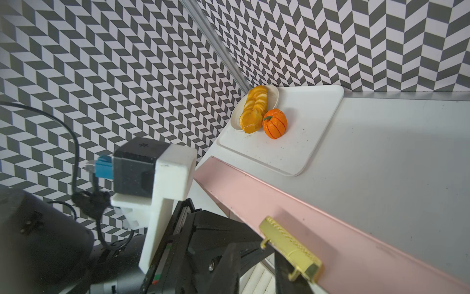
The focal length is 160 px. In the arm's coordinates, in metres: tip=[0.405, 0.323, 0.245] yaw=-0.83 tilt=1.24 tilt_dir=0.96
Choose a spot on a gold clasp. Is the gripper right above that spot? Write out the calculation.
Gold clasp: at (289, 254)
Going straight down, the gripper lands at: (327, 282)
Gap right in the picture ≈ 0.026 m (measured in the arm's xy plane; from this camera angle, the point appears left of the landing spot)
Gap up in the picture ≈ -0.009 m (measured in the arm's xy plane; from this camera angle, the point appears above the landing spot)
Picture right, in the arm's axes = (cos(yaw), sin(yaw)) = (cos(-0.83), sin(-0.83)) = (0.675, -0.738)
Picture up, in the arm's axes = (-sin(yaw), cos(yaw)) = (0.738, 0.675)
Move = gap right · picture right + gap up · picture up = 0.026 · (0.675, -0.738) + (-0.009) · (0.738, 0.675) = (0.011, -0.025) m
Target = tip + move = (0.405, 0.323) + (0.011, -0.025) = (0.416, 0.298) m
Length of the move = √(0.011² + (-0.025)²) = 0.027 m
Lined up (within 0.02 m)? 0.027 ≥ 0.02, so no
